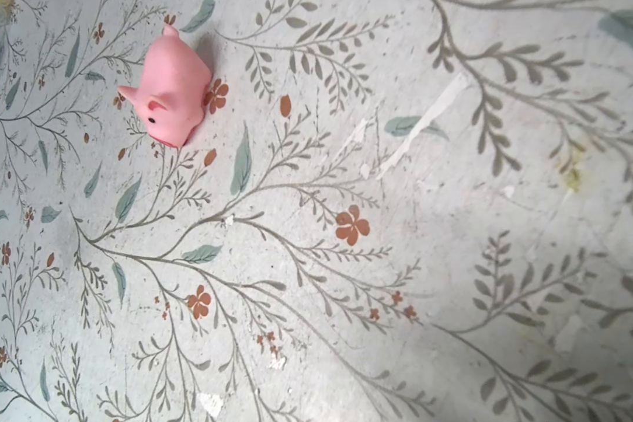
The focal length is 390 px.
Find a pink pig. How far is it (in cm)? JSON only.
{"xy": [176, 76], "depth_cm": 18.2}
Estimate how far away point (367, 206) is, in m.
0.144
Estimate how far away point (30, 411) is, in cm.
27.1
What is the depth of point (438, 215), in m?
0.129
